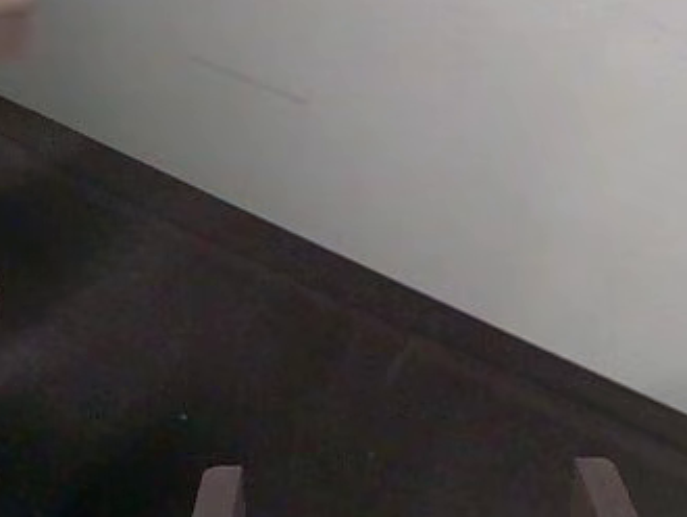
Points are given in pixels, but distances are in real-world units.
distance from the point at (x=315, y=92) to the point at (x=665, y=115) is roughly 29.6 cm
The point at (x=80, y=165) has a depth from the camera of 42.9 cm.
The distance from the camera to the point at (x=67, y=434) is 28.4 cm.
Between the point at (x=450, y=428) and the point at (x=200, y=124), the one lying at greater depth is the point at (x=200, y=124).
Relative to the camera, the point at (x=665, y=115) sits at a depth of 64.1 cm.
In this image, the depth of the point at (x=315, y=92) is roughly 72.6 cm.
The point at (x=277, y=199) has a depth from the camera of 78.4 cm.
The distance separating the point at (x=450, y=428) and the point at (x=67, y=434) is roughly 15.3 cm.
